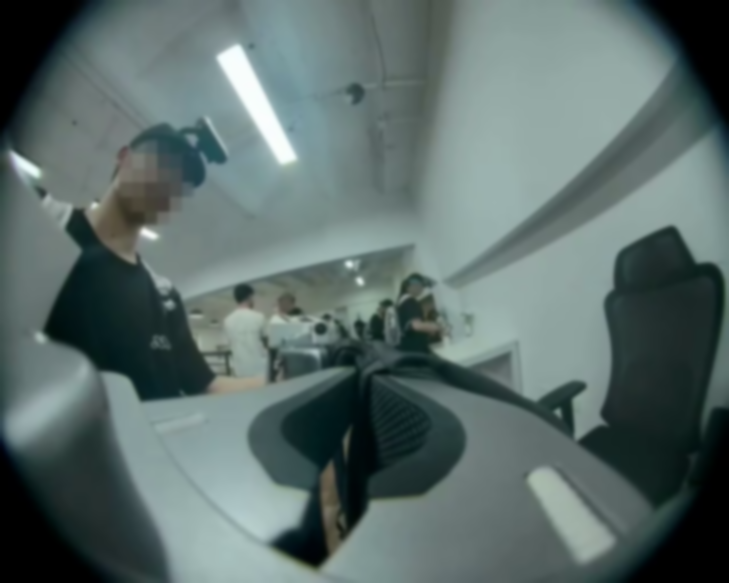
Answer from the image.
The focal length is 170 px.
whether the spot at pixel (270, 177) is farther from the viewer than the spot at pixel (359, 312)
No
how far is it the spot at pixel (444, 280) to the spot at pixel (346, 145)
Approx. 219 cm
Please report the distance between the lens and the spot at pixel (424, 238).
Approx. 249 cm
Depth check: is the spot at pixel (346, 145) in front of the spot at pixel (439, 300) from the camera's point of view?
Yes
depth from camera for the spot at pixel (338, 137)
Approx. 169 cm
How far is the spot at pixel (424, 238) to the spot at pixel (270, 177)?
Approx. 246 cm
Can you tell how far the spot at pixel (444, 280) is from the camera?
Approx. 217 cm
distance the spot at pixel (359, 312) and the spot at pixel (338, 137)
Approx. 338 cm
